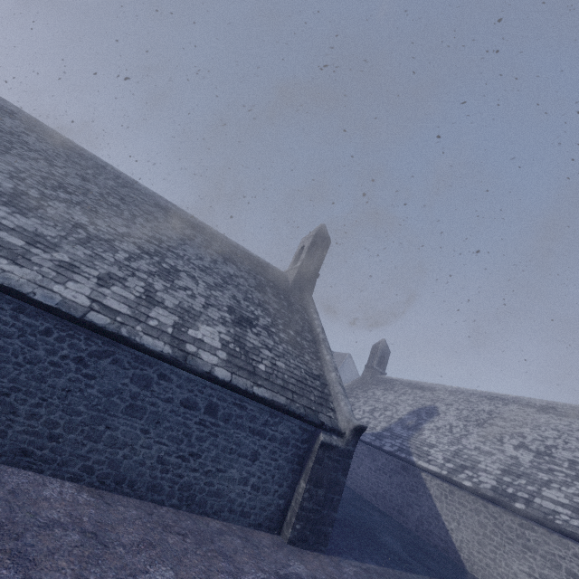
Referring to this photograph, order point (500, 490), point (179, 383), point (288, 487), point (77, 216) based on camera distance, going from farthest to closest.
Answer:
point (500, 490), point (77, 216), point (288, 487), point (179, 383)

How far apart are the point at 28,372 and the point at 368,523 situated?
43.7 ft

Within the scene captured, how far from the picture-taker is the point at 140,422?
21.1ft

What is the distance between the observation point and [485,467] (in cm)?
1362

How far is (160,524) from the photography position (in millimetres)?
5656

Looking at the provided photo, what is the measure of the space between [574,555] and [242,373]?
12.6m

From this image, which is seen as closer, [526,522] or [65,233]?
[65,233]

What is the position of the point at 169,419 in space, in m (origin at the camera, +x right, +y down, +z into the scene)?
(-2.77, 3.00, 6.69)

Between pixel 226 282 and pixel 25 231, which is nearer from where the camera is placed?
pixel 25 231

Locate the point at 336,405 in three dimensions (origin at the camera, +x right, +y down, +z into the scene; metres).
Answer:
(1.51, 3.69, 9.18)

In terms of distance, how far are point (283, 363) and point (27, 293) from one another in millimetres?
6571

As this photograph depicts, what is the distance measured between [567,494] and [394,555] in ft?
24.3

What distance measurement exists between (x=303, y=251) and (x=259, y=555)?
12.8 metres

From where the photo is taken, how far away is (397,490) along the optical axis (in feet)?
50.9

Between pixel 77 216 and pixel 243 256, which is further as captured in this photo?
pixel 243 256

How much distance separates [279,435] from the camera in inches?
307

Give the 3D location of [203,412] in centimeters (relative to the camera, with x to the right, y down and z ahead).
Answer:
(-210, 298, 704)

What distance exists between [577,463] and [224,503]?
49.9ft

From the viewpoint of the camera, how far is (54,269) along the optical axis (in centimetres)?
663

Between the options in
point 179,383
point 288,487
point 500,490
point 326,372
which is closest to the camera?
point 179,383

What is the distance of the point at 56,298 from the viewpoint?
19.9 ft

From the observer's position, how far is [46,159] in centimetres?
1011

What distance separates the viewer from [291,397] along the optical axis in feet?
27.2
